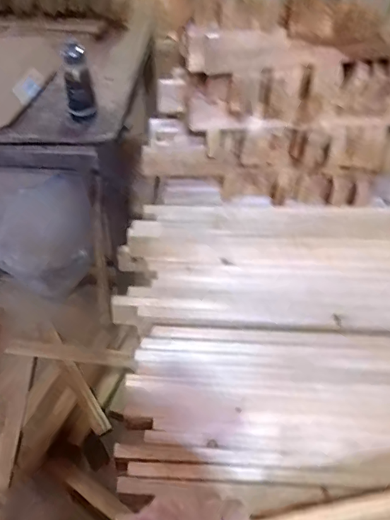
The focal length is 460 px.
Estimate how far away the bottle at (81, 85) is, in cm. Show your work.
Endpoints: (72, 40), (84, 119)
Actual size ≈ 19.9 cm
Size in the image = √((84 − 72)² + (119 − 40)²) = 80 px
Distance from the camera = focal length × actual size / size in the image = 460 × 19.9 / 80 = 114.4 cm
